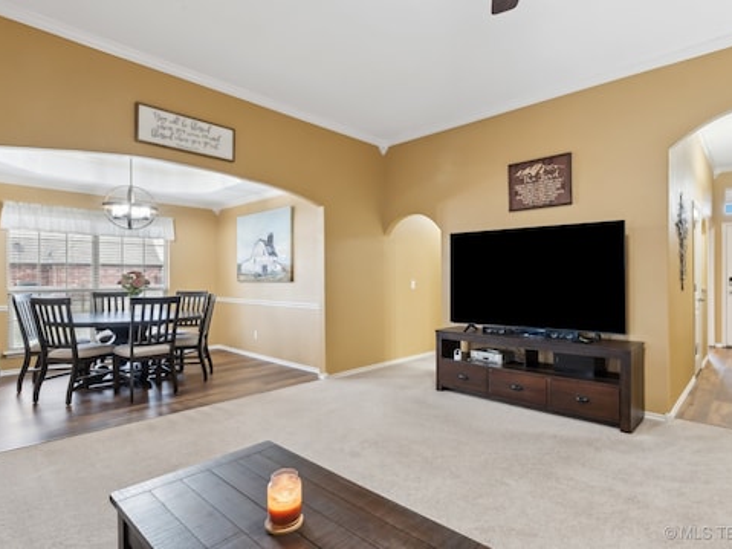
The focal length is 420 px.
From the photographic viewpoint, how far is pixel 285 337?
241 inches

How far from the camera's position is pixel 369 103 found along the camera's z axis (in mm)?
4389

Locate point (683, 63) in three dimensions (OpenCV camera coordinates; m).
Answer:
(2.52, -1.67, 3.13)

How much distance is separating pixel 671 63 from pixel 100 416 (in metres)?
5.59

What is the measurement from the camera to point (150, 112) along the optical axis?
3.66m

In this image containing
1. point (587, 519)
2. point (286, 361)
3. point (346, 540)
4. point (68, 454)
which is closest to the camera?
point (346, 540)

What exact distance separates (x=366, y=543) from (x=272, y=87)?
3.93m

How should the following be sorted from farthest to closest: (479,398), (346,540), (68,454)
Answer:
1. (479,398)
2. (68,454)
3. (346,540)

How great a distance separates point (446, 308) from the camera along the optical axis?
4819 millimetres

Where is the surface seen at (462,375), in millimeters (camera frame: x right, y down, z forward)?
(975, 1009, 4168)

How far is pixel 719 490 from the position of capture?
2.18 m

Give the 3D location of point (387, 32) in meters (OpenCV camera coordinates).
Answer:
(0.17, -1.76, 3.10)

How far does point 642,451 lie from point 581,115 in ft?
9.33

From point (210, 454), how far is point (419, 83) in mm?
3477

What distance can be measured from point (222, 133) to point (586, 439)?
4022 millimetres

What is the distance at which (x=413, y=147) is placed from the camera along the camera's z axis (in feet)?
17.2

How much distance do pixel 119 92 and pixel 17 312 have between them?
2579mm

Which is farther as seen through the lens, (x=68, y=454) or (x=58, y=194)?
(x=58, y=194)

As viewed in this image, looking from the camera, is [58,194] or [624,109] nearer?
[624,109]

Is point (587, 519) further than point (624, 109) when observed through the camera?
No

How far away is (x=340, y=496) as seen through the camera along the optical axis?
5.31 feet

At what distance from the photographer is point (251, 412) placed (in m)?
3.90

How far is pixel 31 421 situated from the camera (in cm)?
381
